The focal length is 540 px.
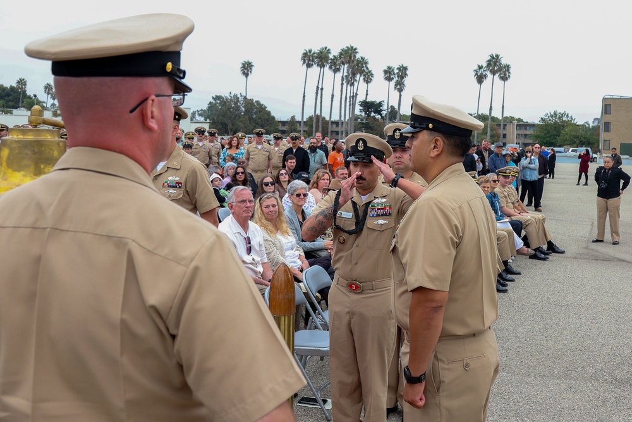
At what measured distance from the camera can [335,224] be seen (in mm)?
4039

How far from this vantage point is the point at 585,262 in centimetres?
1051

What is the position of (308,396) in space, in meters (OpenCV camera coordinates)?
(-0.06, 1.59, 4.68)

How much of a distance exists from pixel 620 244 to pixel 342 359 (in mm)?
10818

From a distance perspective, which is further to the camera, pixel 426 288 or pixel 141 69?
pixel 426 288

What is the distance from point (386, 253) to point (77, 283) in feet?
9.81

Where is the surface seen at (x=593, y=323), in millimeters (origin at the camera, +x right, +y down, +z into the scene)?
(3478, 1412, 6832)

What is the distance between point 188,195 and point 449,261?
2668 millimetres

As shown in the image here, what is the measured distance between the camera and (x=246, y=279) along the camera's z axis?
1.00 meters

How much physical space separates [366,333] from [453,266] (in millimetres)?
1460

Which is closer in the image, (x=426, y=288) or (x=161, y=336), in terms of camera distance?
(x=161, y=336)

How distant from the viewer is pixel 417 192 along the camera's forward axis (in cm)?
342

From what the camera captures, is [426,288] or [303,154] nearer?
[426,288]

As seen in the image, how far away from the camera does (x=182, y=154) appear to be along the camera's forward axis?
4.50 metres

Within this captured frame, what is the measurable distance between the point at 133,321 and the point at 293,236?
18.2ft

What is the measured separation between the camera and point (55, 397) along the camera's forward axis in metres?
0.99

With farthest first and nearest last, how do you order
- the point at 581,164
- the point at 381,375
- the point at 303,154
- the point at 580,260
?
1. the point at 581,164
2. the point at 303,154
3. the point at 580,260
4. the point at 381,375

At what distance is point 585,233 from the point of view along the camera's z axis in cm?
1367

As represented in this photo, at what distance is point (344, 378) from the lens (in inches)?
153

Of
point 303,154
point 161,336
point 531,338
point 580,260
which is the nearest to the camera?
point 161,336

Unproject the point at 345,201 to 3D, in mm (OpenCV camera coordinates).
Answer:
(217, -70, 4020)

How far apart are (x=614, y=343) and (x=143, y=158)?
6.45 meters

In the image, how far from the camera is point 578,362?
5578mm
